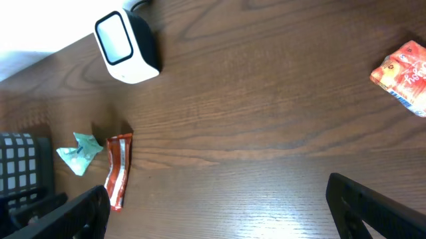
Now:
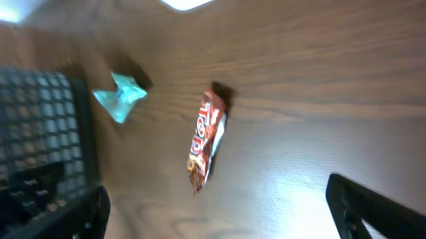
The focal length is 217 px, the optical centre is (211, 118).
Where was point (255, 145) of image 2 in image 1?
[188, 187]
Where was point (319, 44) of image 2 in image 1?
[223, 109]
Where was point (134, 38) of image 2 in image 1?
[95, 103]
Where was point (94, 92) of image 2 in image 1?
[57, 149]
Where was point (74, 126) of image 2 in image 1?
[34, 181]
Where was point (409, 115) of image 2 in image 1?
[280, 156]
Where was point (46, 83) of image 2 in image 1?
[11, 143]
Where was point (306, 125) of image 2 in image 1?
[221, 168]
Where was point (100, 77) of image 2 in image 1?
[64, 134]
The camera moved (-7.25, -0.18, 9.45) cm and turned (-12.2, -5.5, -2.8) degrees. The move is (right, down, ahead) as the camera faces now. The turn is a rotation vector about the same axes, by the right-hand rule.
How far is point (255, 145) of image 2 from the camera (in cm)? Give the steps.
In image 1: (188, 187)
Lens distortion: small
With the camera's turn undone = (188, 187) rotated by (12.2, 5.5, 2.8) degrees = (207, 138)
Disparity in x = 207 − 255 = -48 px
Pixels from centre = 207 − 211 = -4 px
Depth = (focal length × move right − pixels from centre × move ahead) ÷ disparity = (217 × (-7.25) − (-4) × 9.45) ÷ (-48) = (-1573.25 − (-37.8)) ÷ (-48) = -1535.45 ÷ (-48) = 32.0 cm
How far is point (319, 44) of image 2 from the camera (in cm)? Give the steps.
In image 1: (223, 109)
Lens distortion: small
With the camera's turn undone = (223, 109) rotated by (12.2, 5.5, 2.8) degrees = (246, 62)
Disparity in x = 246 − 319 = -73 px
Pixels from centre = 246 − 211 = 35 px
Depth = (focal length × move right − pixels from centre × move ahead) ÷ disparity = (217 × (-7.25) − 35 × 9.45) ÷ (-73) = (-1573.25 − 330.75) ÷ (-73) = -1904 ÷ (-73) = 26.1 cm
